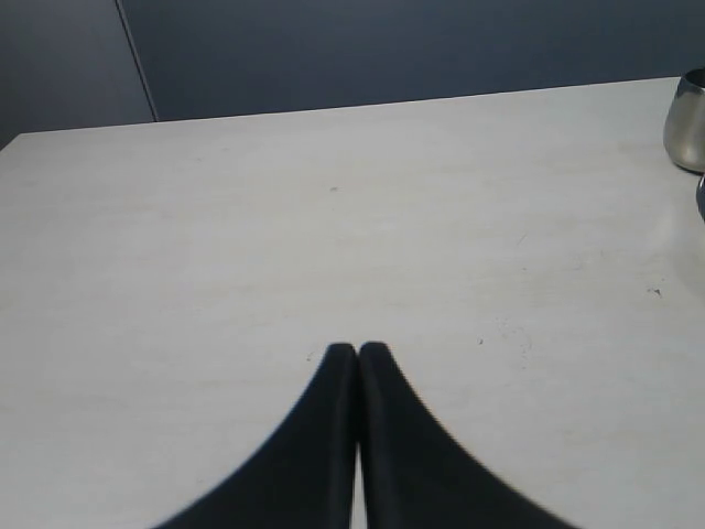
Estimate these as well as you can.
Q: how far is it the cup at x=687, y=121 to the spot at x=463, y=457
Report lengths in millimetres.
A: The distance is about 521 millimeters.
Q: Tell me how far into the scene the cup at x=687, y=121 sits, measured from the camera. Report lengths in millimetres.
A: Looks like 489 millimeters.
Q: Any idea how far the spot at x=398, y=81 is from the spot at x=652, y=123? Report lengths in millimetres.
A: Best guess: 460 millimeters.
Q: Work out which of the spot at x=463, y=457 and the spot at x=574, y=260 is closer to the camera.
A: The spot at x=463, y=457 is nearer the lens.
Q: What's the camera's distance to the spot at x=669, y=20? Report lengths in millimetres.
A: Depth: 896 millimeters.
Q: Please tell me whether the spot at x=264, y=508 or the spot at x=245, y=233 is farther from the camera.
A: The spot at x=245, y=233 lies farther out.
